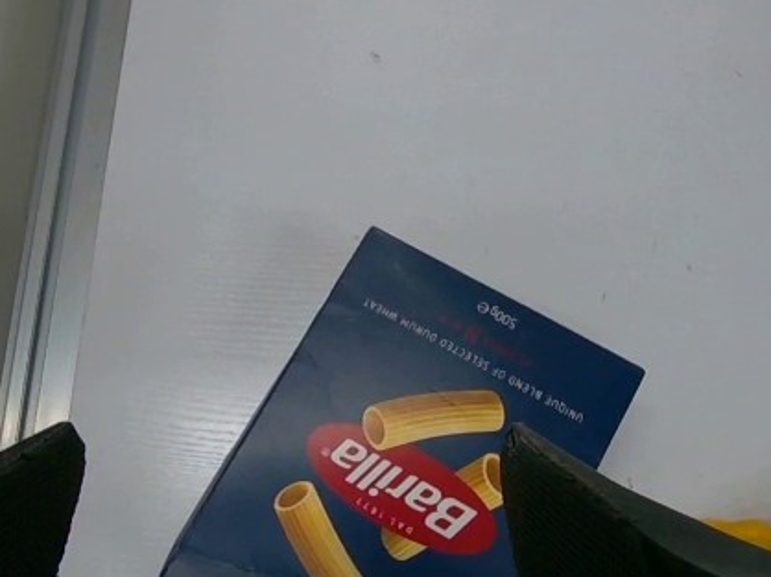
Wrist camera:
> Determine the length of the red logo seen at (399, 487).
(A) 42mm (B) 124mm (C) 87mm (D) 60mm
C
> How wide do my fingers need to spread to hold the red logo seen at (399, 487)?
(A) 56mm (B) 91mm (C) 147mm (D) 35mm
D
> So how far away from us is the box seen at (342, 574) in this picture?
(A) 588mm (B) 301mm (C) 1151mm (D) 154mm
B
